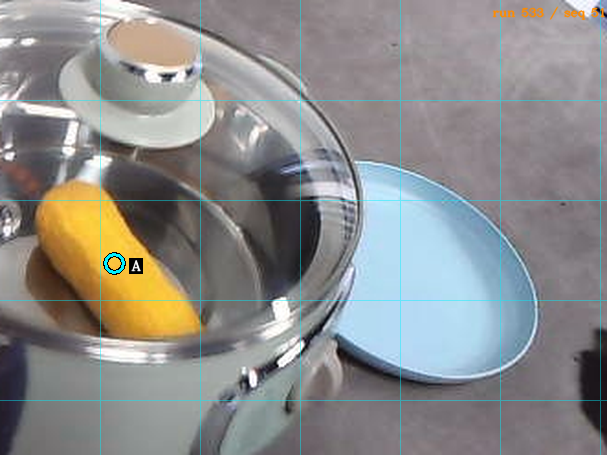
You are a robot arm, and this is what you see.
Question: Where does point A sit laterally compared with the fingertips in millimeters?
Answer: left: 96

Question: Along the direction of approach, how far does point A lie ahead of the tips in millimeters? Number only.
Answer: 258

